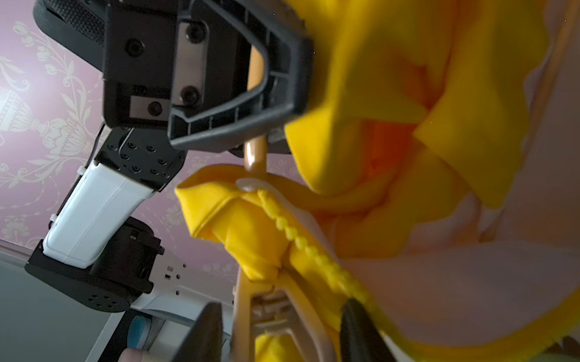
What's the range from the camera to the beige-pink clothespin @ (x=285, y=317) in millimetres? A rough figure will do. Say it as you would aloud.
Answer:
One hundred sixteen millimetres.
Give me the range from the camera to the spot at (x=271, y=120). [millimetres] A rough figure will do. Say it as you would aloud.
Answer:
Seventy-nine millimetres.
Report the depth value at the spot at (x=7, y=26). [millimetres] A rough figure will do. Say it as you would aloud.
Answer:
Five hundred sixty-two millimetres.
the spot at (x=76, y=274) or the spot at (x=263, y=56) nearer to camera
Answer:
The spot at (x=263, y=56).
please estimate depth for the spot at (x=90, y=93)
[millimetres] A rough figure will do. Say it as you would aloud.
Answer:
Six hundred forty-five millimetres.
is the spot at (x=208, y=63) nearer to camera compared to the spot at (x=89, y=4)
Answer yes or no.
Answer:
Yes.
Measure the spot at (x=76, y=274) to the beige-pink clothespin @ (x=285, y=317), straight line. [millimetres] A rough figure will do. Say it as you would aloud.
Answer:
Three hundred thirty-nine millimetres.
